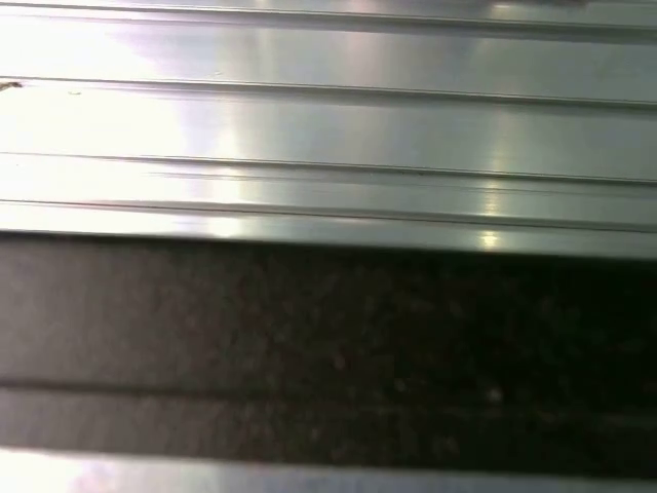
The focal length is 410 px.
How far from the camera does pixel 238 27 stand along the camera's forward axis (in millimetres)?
212

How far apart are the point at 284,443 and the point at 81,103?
0.20 metres

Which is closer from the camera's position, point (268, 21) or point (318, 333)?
point (318, 333)

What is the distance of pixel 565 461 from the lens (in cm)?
16.3

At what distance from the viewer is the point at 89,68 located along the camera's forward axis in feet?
0.70

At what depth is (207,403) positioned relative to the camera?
16.7cm

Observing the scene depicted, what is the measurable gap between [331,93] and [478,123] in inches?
3.05

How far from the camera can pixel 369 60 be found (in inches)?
8.26

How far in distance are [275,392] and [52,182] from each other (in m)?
0.16

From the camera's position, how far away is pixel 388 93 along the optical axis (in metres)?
0.21

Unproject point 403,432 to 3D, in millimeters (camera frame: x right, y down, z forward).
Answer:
(30, 73, 163)

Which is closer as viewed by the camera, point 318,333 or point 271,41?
point 318,333

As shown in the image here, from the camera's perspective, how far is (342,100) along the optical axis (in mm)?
210

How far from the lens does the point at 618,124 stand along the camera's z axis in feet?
0.66

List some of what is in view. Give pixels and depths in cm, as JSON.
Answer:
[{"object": "ribbed table", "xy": [329, 133], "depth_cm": 20.9}]

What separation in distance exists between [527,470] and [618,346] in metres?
0.07

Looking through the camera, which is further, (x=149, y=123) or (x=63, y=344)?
(x=149, y=123)

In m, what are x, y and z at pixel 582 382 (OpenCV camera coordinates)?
(0.106, 0.055, 0.168)
